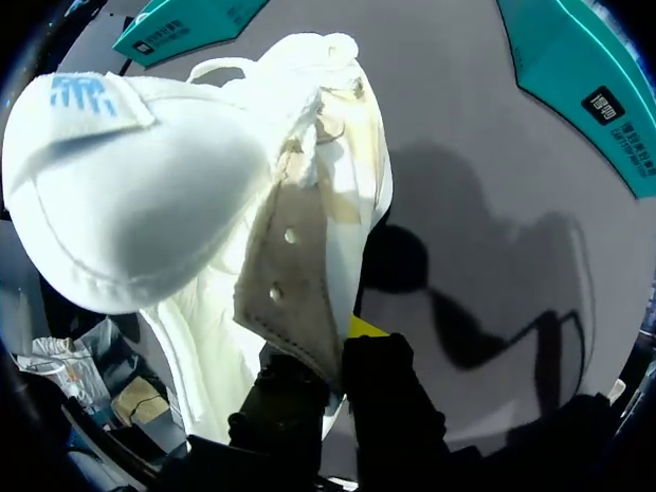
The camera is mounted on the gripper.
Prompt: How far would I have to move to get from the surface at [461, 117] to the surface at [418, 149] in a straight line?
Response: They're about 6.3 centimeters apart.

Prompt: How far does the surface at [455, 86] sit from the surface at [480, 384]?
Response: 32.2 centimeters

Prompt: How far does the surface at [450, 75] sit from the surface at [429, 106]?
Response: The distance is about 5.7 centimeters.

